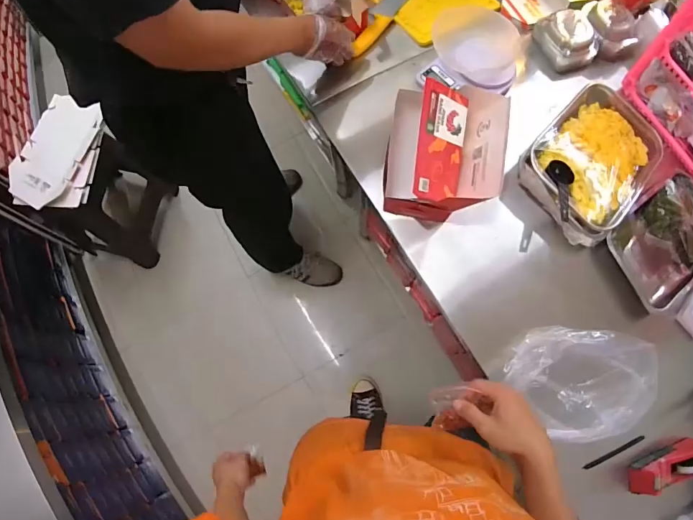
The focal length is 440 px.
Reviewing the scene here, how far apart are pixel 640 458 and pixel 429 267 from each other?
21.74 inches

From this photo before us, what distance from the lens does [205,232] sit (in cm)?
161.0

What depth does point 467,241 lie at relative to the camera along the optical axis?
0.748 m

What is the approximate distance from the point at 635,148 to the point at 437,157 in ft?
1.514

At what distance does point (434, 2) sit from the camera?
2.813 feet

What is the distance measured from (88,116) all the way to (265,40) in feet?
2.746

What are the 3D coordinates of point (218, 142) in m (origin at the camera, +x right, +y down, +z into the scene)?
(-0.264, -0.235, 0.850)

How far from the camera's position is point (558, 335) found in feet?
2.109

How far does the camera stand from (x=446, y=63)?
30.00 inches

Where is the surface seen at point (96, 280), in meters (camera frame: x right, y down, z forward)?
(-1.036, 0.100, 1.613)

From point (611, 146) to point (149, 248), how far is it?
1.528 meters

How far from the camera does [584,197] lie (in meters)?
0.715

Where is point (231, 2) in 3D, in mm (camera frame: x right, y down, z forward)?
(-201, -427, 629)

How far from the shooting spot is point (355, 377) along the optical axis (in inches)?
56.81

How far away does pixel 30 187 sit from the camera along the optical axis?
1.050 metres

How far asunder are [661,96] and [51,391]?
5.560 feet

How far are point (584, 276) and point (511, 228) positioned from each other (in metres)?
0.169

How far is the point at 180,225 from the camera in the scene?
163.3 cm
